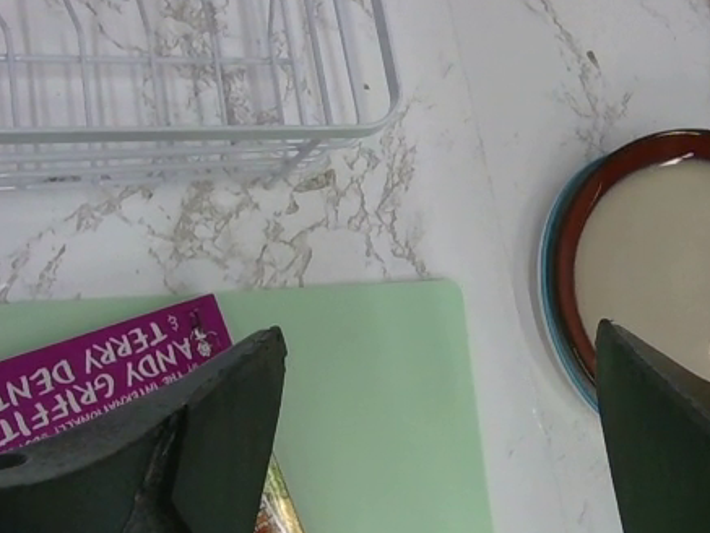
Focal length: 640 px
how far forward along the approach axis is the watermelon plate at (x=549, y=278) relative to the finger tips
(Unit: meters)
~0.158 m
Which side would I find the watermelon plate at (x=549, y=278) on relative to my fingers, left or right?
right
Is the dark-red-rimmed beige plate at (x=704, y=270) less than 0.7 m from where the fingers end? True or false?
true
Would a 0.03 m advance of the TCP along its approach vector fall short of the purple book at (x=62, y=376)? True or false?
true
